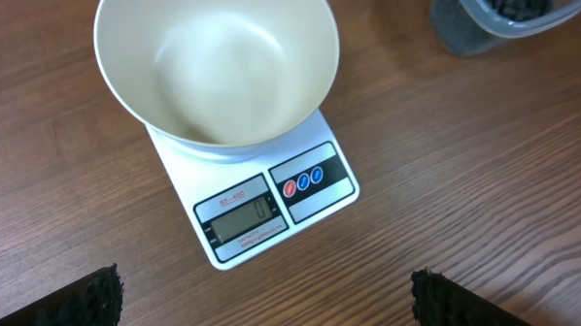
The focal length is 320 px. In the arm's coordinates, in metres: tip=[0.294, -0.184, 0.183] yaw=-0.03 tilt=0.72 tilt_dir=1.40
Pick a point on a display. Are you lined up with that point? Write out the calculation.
Display: at (251, 213)
Spot straight below the gripper: (246, 266)
Gap right in the image: about 0.002 m
Gap up in the image: about 0.045 m
Image right, in the arm's axes = (cos(yaw), sin(yaw)) = (cos(-0.03), sin(-0.03)) = (1.000, -0.030)
Image up, in the arm's axes = (-sin(yaw), cos(yaw)) = (0.030, 1.000)
Move = gap right * image right + gap up * image up = 0.002 * (1.000, -0.030) + 0.045 * (0.030, 1.000) = (0.003, 0.045) m
New position = tip + move = (0.294, -0.184) + (0.003, 0.045) = (0.297, -0.139) m
Length of the move = sqrt(0.003^2 + 0.045^2) = 0.045 m
Lined up (within 0.02 m)? 0.045 >= 0.02, so no
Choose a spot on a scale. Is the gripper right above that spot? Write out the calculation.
Scale: at (257, 194)
Spot straight below the gripper: (246, 266)
Gap right in the image: about 0.007 m
Gap up in the image: about 0.062 m
Image right, in the arm's axes = (cos(yaw), sin(yaw)) = (cos(-0.03), sin(-0.03)) = (1.000, -0.030)
Image up, in the arm's axes = (-sin(yaw), cos(yaw)) = (0.030, 1.000)
Move = gap right * image right + gap up * image up = 0.007 * (1.000, -0.030) + 0.062 * (0.030, 1.000) = (0.009, 0.062) m
New position = tip + move = (0.294, -0.184) + (0.009, 0.062) = (0.303, -0.122) m
Length of the move = sqrt(0.009^2 + 0.062^2) = 0.063 m
Lined up (within 0.02 m)? 0.063 >= 0.02, so no
